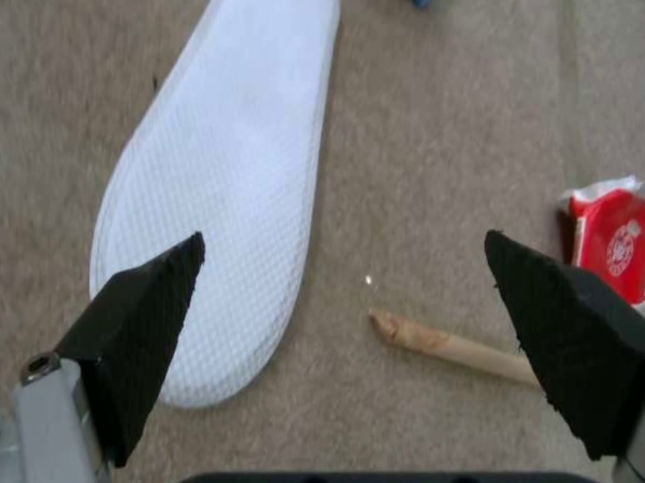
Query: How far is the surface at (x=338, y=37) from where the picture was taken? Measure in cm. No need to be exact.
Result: 29 cm
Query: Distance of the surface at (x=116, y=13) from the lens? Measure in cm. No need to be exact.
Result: 21 cm
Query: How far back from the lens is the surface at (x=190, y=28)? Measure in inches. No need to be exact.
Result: 9 in
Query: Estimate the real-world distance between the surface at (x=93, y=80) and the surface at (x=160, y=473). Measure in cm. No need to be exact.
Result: 17 cm
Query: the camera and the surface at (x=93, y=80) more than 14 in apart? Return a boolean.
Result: false
